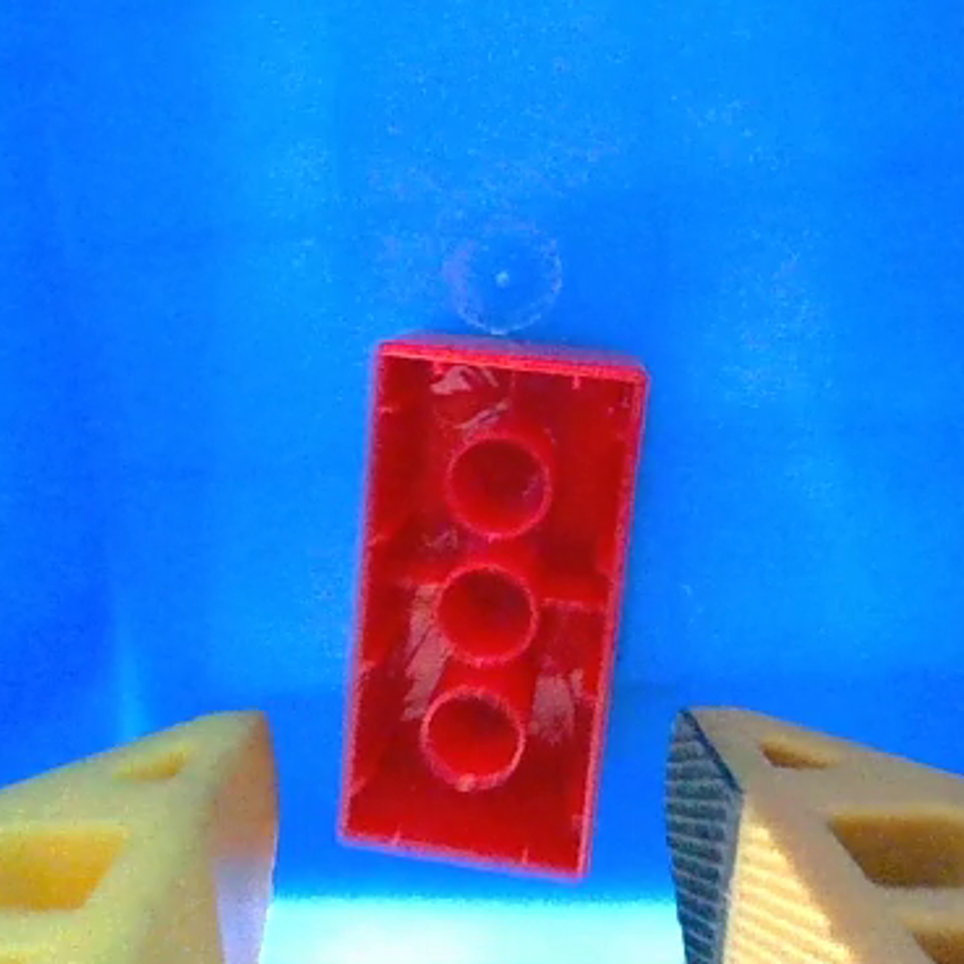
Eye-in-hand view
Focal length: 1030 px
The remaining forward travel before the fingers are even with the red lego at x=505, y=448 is 4.5 centimetres.
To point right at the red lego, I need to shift 0.5 centimetres to the right and 0.7 centimetres up.
